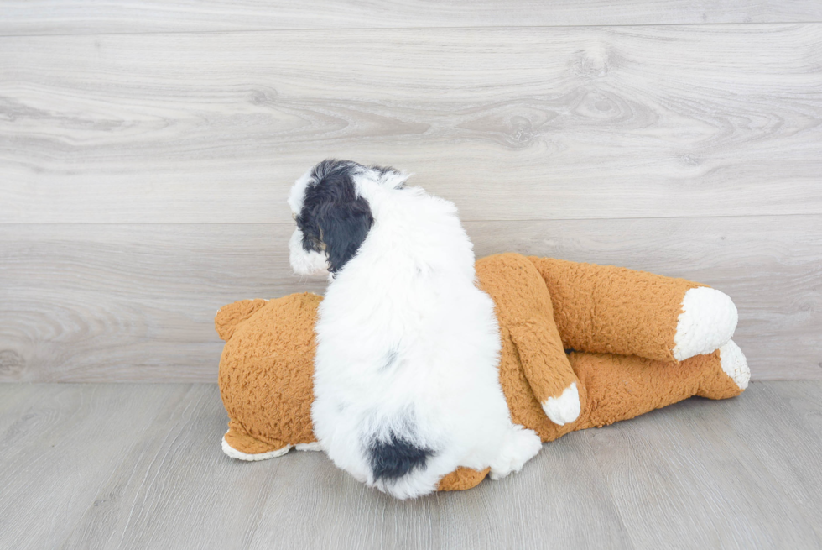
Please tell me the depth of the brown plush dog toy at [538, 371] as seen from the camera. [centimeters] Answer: Maybe 68.0 centimeters.
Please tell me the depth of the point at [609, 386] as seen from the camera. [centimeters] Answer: Maybe 75.1 centimeters.
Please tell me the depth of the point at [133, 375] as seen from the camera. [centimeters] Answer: Maybe 90.8 centimeters.
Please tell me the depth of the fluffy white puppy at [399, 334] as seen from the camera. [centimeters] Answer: Maybe 61.4 centimeters.
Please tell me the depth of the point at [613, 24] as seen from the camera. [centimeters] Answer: Maybe 77.5 centimeters.
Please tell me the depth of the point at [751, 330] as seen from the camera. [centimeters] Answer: Maybe 84.7 centimeters.
